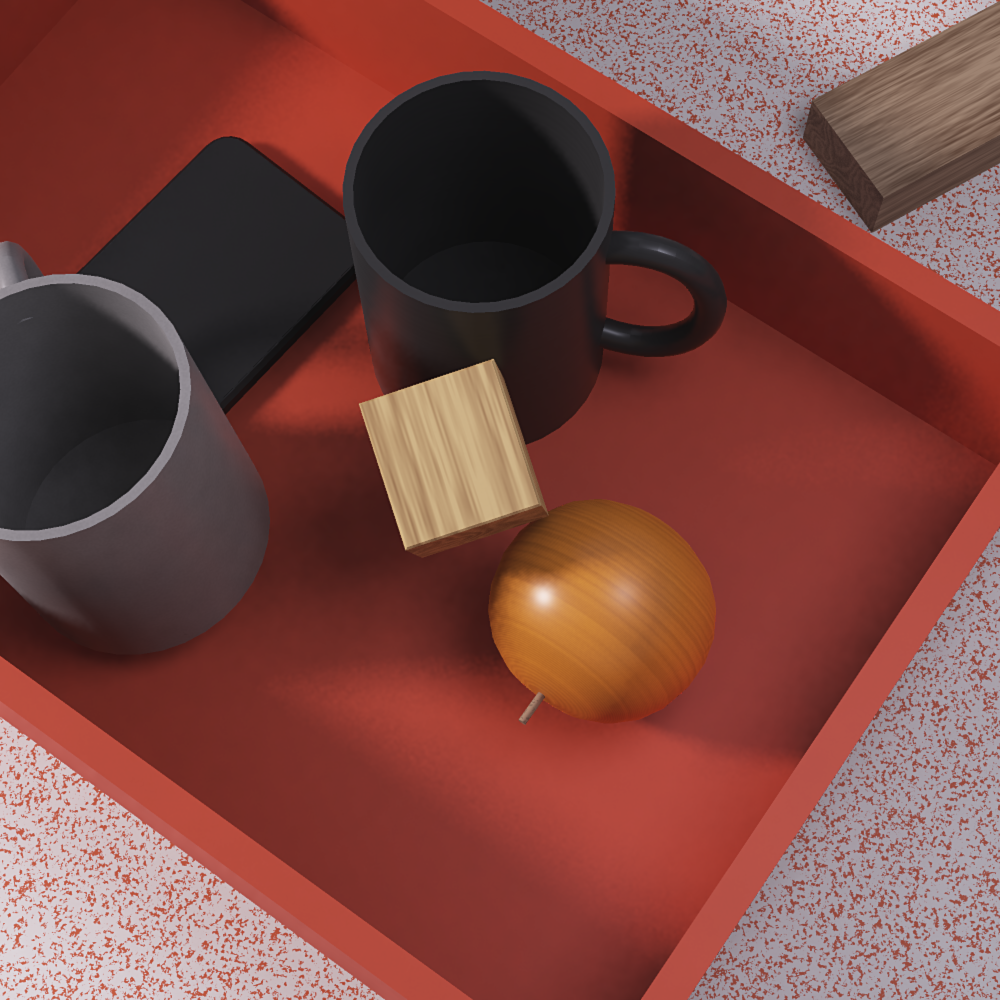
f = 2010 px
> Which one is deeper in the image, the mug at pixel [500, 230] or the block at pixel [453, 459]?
the mug
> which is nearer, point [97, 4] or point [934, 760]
point [934, 760]
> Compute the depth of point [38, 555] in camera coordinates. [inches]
21.4in
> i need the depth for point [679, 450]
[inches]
25.8in
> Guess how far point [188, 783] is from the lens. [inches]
24.4in
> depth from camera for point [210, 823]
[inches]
21.3in
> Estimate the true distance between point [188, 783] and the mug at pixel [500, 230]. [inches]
8.2in
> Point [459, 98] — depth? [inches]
23.3in
